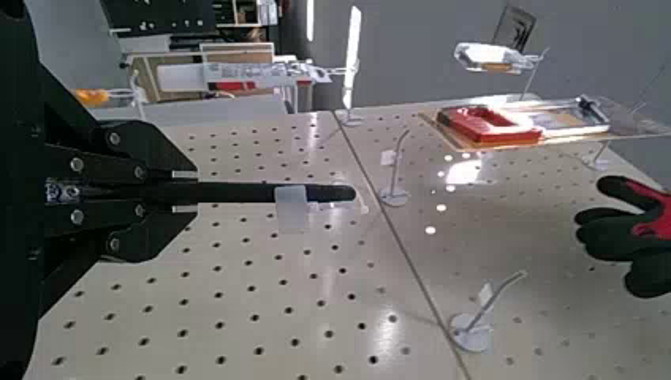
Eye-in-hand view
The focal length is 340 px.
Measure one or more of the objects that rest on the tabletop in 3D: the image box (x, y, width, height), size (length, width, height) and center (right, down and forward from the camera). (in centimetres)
- white hook stand: [449, 271, 78, 82], [6.0, 3.4, 9.4], [13.0, 8.4, 26.8] cm
- white hook stand: [380, 130, 30, 77], [3.2, 2.8, 6.8], [7.4, -1.6, 39.3] cm

